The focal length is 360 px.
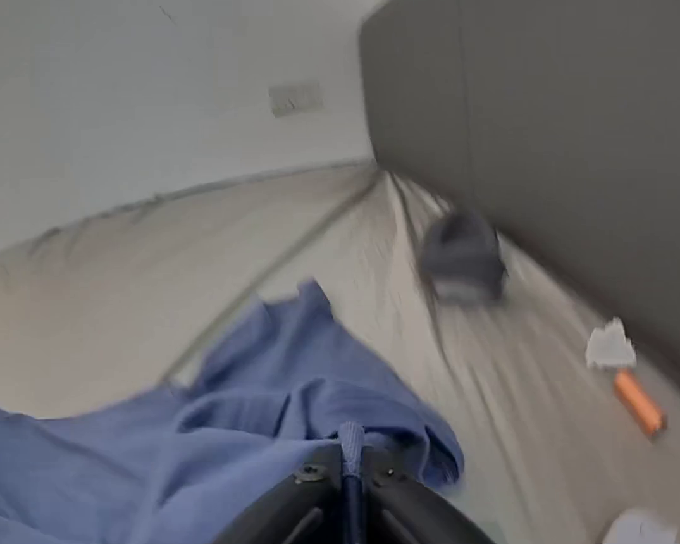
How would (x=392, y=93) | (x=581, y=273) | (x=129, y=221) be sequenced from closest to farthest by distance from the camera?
1. (x=581, y=273)
2. (x=392, y=93)
3. (x=129, y=221)

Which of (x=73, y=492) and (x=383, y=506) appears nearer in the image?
(x=383, y=506)

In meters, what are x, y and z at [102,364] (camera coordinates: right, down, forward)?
(-0.327, 0.119, 0.415)

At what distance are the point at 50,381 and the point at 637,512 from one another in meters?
0.669

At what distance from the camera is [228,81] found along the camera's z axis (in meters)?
1.096

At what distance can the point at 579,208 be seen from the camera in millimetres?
360

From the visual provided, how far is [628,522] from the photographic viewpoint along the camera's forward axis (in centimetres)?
14.9

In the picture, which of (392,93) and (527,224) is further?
(392,93)

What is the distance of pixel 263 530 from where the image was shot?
6.1cm

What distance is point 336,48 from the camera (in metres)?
1.104

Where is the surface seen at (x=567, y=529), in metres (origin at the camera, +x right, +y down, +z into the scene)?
(0.164, 0.182, 0.178)

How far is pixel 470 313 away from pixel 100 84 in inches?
53.79

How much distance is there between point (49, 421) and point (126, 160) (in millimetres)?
1092

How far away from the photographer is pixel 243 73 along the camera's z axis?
1094 mm

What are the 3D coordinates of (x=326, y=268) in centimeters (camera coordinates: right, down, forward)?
(-2.2, -0.6, 56.0)

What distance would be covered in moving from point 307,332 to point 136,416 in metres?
0.212

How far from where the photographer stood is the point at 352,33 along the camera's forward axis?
1.084 m

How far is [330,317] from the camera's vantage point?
0.434 metres

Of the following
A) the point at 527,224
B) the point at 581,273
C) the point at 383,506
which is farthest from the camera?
the point at 527,224

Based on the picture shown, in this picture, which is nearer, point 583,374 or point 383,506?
point 383,506

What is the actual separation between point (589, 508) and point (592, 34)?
1.448ft

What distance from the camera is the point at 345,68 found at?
1143mm

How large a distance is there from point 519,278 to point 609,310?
14.0 cm
